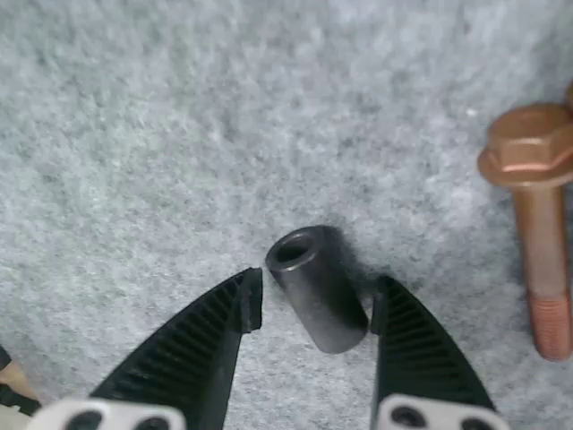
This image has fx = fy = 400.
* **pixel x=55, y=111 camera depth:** 11.3 centimetres
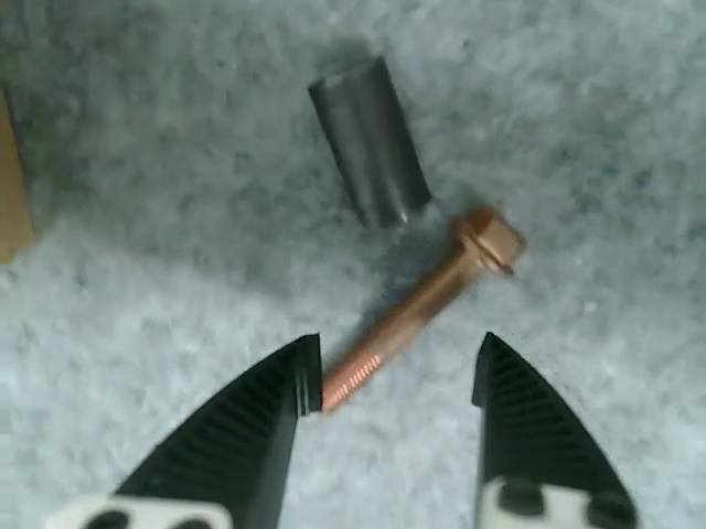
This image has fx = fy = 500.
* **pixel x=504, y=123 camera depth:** 12.1 centimetres
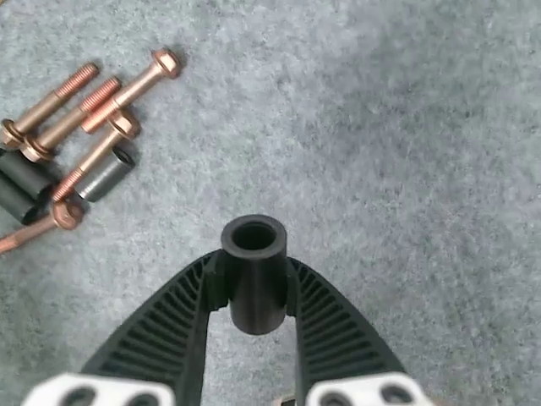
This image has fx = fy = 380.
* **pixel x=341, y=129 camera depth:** 22.6 centimetres
